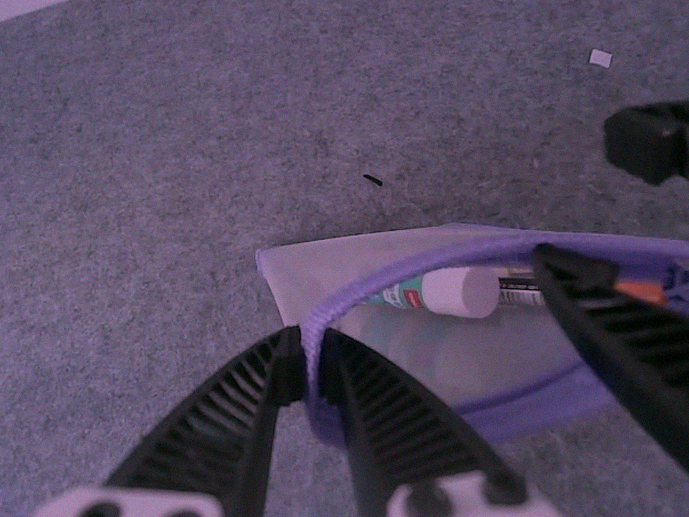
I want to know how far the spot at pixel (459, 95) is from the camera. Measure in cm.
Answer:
30.7
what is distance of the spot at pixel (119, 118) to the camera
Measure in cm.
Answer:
31.3
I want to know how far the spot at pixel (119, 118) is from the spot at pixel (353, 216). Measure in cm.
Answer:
16.0
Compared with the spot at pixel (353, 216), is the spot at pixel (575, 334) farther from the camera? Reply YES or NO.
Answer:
NO
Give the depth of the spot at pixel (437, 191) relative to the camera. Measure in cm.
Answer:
30.6
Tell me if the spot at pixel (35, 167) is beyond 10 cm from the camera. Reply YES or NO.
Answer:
YES
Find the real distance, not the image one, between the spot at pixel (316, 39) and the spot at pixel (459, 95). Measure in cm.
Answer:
9.7
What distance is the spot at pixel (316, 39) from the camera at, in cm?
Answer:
31.4
